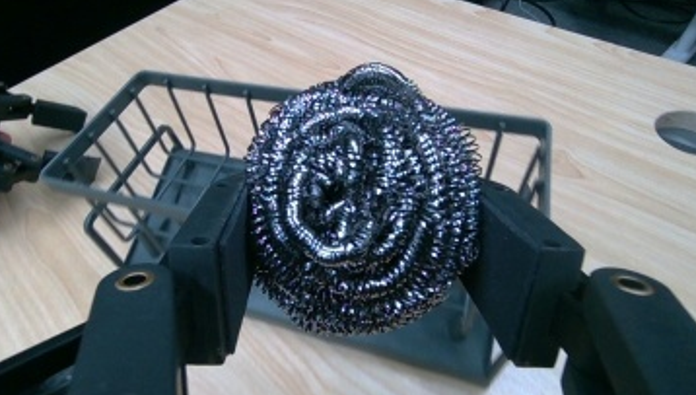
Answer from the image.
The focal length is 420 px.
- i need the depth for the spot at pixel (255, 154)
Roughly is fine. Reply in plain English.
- Roughly 91 mm.
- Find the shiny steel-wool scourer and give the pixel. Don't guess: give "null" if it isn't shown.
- (362, 213)
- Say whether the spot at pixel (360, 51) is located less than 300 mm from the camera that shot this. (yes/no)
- No
